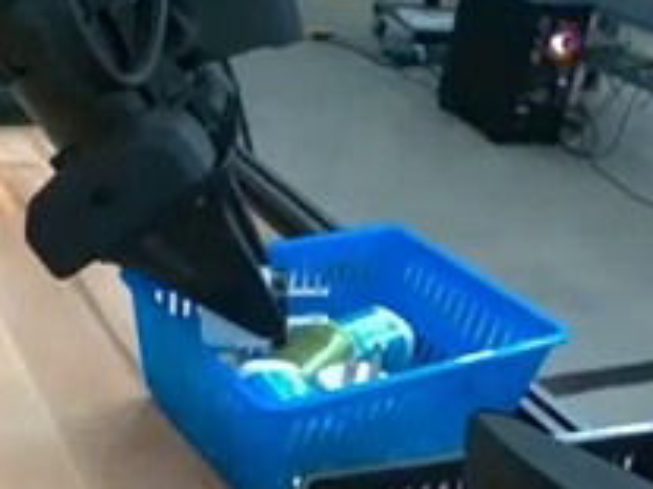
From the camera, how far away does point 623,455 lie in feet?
1.242

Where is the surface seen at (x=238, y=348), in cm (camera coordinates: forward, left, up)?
(40.9, 3.6, -4.2)

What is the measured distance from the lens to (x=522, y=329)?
0.443 metres

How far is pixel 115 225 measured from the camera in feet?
1.030

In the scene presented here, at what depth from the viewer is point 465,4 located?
3.770m

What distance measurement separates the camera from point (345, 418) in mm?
374

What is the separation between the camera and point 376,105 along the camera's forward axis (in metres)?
3.938

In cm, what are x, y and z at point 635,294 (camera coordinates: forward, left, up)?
(270.5, -74.7, -13.0)

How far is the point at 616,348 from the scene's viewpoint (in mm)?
2435

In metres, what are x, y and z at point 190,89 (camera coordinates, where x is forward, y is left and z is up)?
(0.375, 0.050, 0.056)

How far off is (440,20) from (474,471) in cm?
447.4

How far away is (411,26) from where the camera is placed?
173.55 inches

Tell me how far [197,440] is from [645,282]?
2536 millimetres

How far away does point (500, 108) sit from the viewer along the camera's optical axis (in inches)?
143.99
